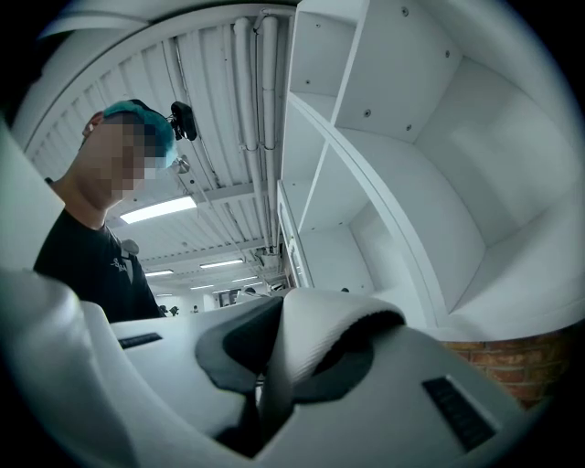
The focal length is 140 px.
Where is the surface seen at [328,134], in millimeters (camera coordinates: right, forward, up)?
(66, 210, 168)

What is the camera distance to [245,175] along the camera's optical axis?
1777 mm

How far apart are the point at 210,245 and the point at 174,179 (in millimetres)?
2096

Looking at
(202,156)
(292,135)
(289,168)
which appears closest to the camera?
(292,135)

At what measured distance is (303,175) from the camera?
68.8cm

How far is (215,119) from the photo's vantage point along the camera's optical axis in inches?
41.03

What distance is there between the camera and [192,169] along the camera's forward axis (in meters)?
1.387

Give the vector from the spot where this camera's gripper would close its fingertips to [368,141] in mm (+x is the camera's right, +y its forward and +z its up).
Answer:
(132, 76, 197)

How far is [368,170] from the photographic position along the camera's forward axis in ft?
0.495

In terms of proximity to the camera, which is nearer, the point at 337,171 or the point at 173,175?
the point at 337,171

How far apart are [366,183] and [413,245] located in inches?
3.72

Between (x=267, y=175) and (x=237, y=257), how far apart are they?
284.1 centimetres

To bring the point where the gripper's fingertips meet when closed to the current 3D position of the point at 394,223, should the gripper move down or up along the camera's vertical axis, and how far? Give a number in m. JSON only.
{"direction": "up", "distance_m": 0.061}

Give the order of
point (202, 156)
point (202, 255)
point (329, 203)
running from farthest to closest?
point (202, 255) > point (202, 156) > point (329, 203)

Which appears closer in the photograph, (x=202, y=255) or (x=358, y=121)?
(x=358, y=121)

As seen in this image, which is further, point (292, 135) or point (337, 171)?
point (292, 135)

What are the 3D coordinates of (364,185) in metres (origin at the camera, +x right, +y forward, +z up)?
(0.097, 0.166, 0.060)

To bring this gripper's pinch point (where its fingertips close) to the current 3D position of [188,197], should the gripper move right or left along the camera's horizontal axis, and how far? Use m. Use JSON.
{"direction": "left", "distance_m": 1.124}

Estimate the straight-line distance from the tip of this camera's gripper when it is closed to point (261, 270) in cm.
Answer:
421.5

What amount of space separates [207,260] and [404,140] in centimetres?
416.3

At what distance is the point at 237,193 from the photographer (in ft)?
5.873

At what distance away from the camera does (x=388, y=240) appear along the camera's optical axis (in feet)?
1.287

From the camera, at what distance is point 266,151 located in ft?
3.735

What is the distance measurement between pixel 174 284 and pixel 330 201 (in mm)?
5520

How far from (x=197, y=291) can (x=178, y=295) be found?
0.749m

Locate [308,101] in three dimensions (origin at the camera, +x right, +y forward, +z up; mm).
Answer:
(41, 253, 301)

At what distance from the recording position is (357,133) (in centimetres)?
18.9
